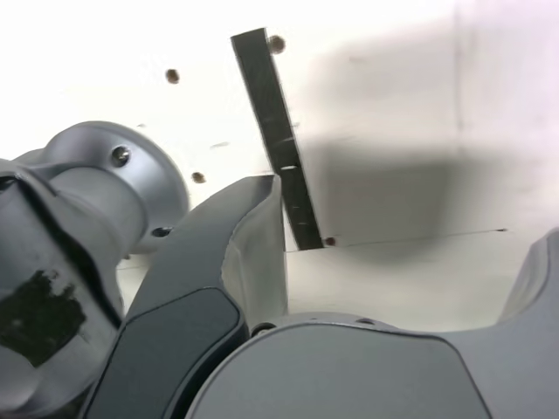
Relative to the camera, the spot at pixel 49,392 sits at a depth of 16.2 centimetres.
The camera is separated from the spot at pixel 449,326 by 27.7 centimetres.
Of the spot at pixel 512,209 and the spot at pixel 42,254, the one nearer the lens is the spot at pixel 42,254.
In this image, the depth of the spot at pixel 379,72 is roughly 18.0 centimetres.
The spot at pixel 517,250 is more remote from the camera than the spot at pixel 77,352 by 5.8 centimetres.
